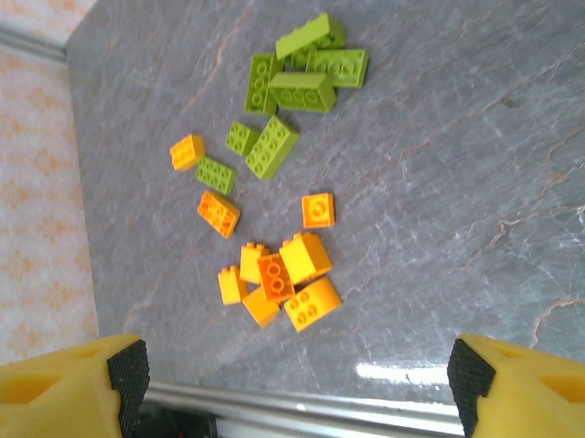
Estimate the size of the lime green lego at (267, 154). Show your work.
Actual size ≈ 6.5 cm
Endpoints: (255, 173), (286, 125)
Size in pixels = sqrt((286 - 255)^2 + (173 - 125)^2) = 57 px
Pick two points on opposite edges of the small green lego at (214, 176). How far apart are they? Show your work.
Actual size ≈ 3.3 cm
Endpoints: (209, 186), (221, 164)
Size in pixels = sqrt((221 - 209)^2 + (186 - 164)^2) = 25 px
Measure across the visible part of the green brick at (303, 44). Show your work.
Actual size ≈ 7.0 cm
Endpoints: (277, 58), (341, 25)
Size in pixels = sqrt((341 - 277)^2 + (58 - 25)^2) = 72 px
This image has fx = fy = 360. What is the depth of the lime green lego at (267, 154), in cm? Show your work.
Distance = focal length * actual size / size in pixels = 360 * 6.5 / 57 = 41.1 cm
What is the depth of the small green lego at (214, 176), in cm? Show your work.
Distance = focal length * actual size / size in pixels = 360 * 3.3 / 25 = 47.5 cm
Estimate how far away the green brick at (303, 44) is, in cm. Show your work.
Distance = focal length * actual size / size in pixels = 360 * 7.0 / 72 = 35.0 cm
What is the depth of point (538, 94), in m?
0.26
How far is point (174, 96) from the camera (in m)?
0.53
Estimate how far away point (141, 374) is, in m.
0.09
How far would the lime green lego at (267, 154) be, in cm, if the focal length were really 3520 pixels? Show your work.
Distance = focal length * actual size / size in pixels = 3520 * 6.5 / 57 = 401.4 cm
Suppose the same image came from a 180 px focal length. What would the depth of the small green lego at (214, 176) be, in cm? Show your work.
Distance = focal length * actual size / size in pixels = 180 * 3.3 / 25 = 23.8 cm
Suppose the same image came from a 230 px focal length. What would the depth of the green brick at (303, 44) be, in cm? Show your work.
Distance = focal length * actual size / size in pixels = 230 * 7.0 / 72 = 22.4 cm
